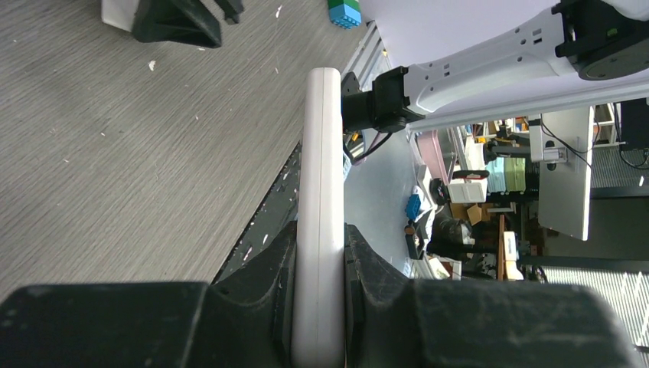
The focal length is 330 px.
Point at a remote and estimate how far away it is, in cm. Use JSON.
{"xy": [321, 153], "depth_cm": 12.9}
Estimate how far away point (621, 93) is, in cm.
67.3
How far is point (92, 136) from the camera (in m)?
0.263
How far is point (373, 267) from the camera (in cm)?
8.9
